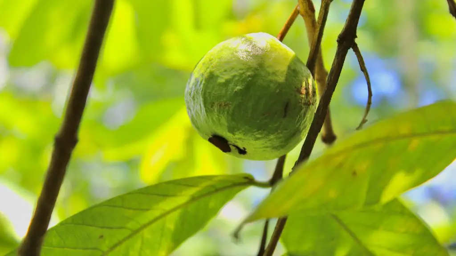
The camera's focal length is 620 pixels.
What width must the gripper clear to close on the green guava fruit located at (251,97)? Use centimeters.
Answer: Approx. 5 centimeters
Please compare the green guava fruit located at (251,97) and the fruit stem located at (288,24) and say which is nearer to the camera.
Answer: The green guava fruit
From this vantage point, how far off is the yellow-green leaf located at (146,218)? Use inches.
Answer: Approx. 11 inches
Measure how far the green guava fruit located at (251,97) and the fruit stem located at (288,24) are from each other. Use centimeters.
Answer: Approx. 6 centimeters
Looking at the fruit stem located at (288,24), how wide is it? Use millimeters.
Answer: Approx. 3 millimeters
